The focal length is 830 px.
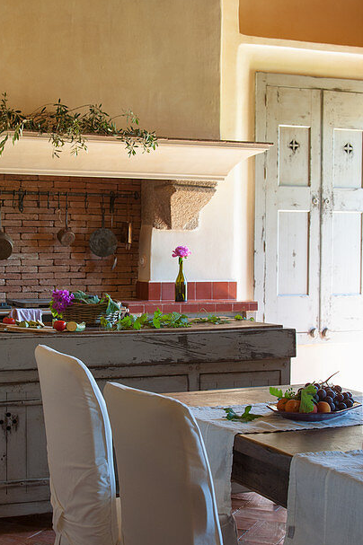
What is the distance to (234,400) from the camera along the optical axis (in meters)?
2.90

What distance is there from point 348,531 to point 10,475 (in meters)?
2.30

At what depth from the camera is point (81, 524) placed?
2.30 meters

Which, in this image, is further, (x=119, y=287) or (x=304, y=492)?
(x=119, y=287)

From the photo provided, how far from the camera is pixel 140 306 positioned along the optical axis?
20.9ft

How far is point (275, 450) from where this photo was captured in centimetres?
218

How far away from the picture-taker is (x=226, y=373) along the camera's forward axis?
4287 mm

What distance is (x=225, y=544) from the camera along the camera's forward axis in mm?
2488

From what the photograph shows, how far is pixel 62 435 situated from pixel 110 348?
172cm

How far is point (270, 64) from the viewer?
7137 mm

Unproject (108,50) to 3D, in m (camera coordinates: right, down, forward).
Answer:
(-0.54, -1.62, 6.14)

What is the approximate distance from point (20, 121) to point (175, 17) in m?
1.54

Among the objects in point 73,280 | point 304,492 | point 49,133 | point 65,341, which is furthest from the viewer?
point 73,280

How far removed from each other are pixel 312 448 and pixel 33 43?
4496 millimetres

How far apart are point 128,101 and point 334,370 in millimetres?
3071

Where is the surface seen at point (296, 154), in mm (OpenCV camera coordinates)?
(985, -1003, 7192)

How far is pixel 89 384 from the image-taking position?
215cm

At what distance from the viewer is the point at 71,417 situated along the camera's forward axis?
220 centimetres

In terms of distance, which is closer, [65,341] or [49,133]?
[65,341]

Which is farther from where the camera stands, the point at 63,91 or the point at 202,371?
the point at 63,91

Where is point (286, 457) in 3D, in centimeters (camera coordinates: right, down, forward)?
(27, 48, 213)

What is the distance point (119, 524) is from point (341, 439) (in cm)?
70

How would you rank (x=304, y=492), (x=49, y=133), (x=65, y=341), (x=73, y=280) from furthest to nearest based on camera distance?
(x=73, y=280) > (x=49, y=133) > (x=65, y=341) > (x=304, y=492)
